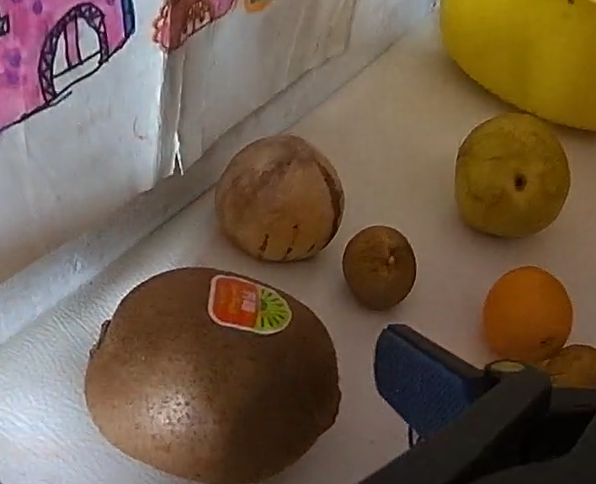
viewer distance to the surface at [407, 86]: 0.376 m
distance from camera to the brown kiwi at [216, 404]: 0.132 m
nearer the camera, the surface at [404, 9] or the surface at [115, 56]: the surface at [115, 56]
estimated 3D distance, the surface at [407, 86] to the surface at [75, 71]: 0.265 m
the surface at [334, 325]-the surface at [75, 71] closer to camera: the surface at [75, 71]
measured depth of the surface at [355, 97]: 0.351 m
